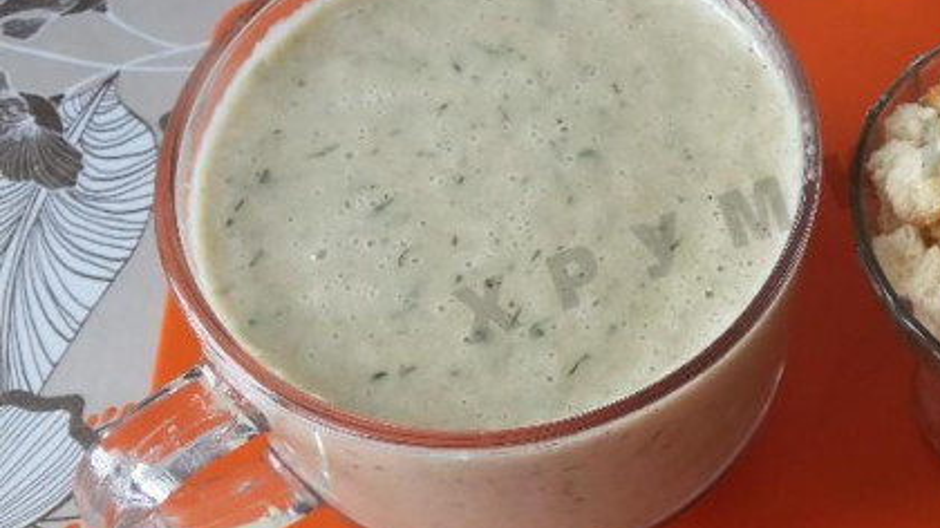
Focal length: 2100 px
The distance between the lens and the glass rim @ (509,435) is 32.8cm.
The creamy soup has a depth from the camera of 36.5cm.
The glass mug is at a depth of 34.2cm.
